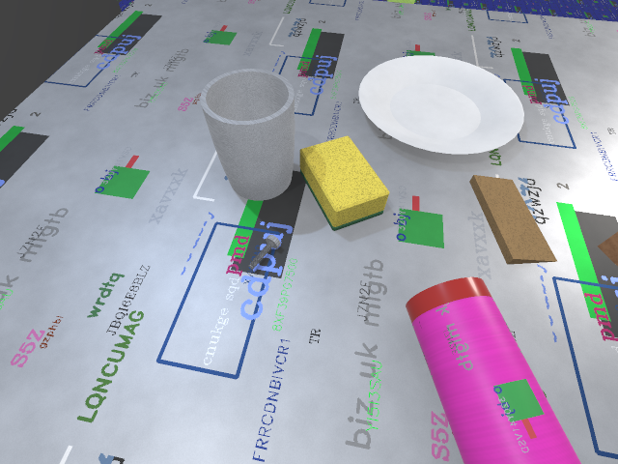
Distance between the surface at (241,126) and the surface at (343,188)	112 millimetres
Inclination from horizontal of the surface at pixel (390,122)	22°
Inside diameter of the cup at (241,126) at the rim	73 millimetres
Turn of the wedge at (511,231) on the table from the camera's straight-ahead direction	4°
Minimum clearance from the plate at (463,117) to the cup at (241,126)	112 millimetres
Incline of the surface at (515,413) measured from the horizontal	10°
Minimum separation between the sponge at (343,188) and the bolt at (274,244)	55 millimetres
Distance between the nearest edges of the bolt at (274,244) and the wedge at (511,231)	216 millimetres
